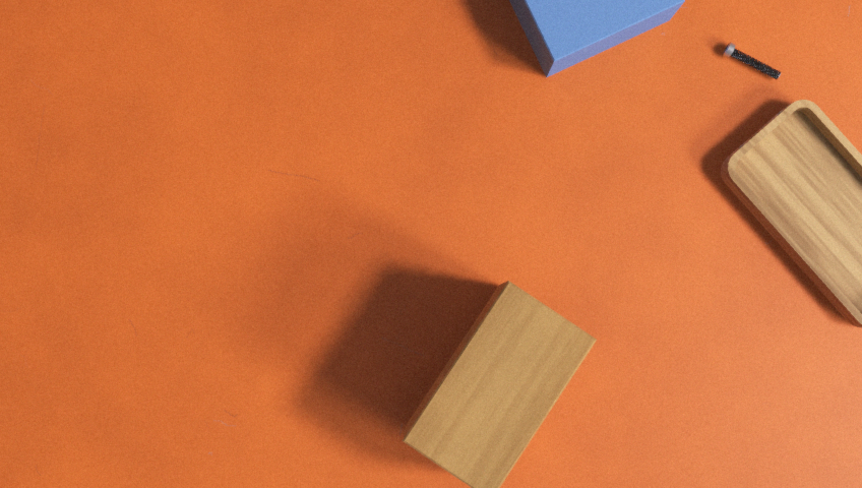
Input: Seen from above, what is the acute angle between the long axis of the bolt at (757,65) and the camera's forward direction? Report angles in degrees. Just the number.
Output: 59
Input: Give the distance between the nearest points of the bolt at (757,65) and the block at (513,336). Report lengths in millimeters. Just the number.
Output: 129
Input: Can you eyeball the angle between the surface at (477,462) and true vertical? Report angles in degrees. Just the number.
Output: 90
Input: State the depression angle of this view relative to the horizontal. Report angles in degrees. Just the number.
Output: 86
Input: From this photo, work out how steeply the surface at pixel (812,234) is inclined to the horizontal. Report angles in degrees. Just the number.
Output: 0
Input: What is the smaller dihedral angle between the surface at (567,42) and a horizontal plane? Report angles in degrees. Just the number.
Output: 0
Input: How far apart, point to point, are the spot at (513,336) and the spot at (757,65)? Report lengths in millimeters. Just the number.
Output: 159
